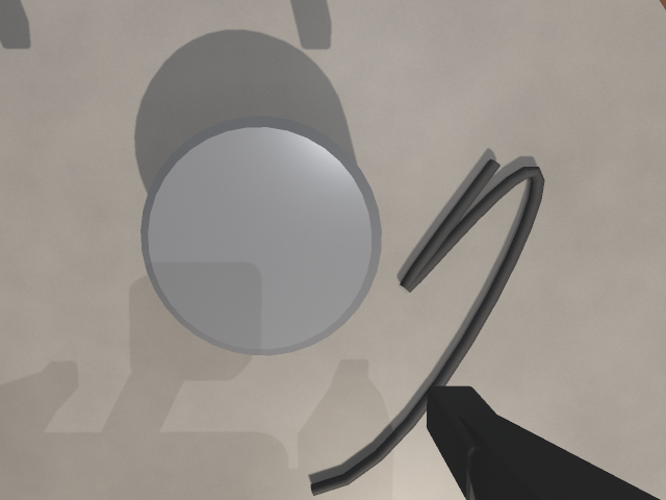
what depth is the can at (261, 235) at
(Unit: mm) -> 155 millimeters
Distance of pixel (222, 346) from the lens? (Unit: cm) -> 16.3 centimeters
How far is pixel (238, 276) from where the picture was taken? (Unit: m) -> 0.156 meters
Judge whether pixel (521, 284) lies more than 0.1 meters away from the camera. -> yes
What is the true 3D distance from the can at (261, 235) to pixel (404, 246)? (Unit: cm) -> 6.7 centimeters
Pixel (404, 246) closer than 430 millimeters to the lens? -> yes
